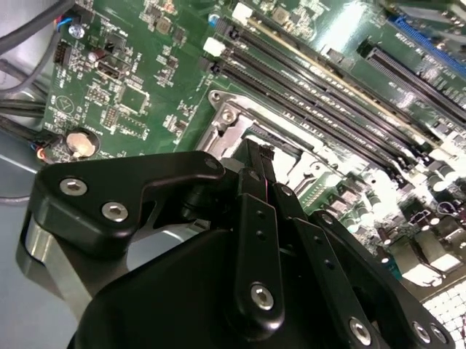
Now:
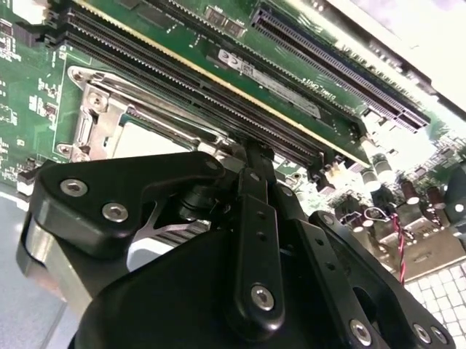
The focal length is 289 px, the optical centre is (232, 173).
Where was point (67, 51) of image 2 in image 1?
[213, 79]
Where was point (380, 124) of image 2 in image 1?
[446, 134]
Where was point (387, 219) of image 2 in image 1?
[455, 213]
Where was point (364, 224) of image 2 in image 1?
[431, 222]
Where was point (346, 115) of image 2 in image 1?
[423, 126]
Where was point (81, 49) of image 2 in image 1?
[230, 76]
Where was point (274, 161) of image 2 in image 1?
[358, 168]
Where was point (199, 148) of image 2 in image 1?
[302, 156]
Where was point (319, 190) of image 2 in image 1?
[401, 187]
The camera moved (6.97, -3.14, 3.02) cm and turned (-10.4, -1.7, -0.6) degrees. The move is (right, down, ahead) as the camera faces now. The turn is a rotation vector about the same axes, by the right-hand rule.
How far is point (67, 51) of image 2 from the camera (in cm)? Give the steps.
Match in image 1: (213, 79)
Lens distortion: small
Without the rotation = (213, 79) rotated by (10.4, 1.7, 0.6) degrees = (222, 17)
Disparity in x = 222 − 67 = 155 px
Pixels from centre = 222 − 232 = -10 px
Depth = (focal length × move right − pixels from centre × move ahead) / disparity = (289 × 6.97 − (-10) × 3.02) / 155 = (2014.33 − (-30.2)) / 155 = 2044.53 / 155 = 13.2 cm
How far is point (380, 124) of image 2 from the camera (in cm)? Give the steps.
Match in image 1: (446, 134)
Lens distortion: small
Without the rotation = (446, 134) rotated by (10.4, 1.7, 0.6) degrees = (470, 79)
Disparity in x = 470 − 380 = 90 px
Pixels from centre = 470 − 232 = 238 px
Depth = (focal length × move right − pixels from centre × move ahead) / disparity = (289 × 6.97 − 238 × 3.02) / 90 = (2014.33 − 718.76) / 90 = 1295.57 / 90 = 14.4 cm
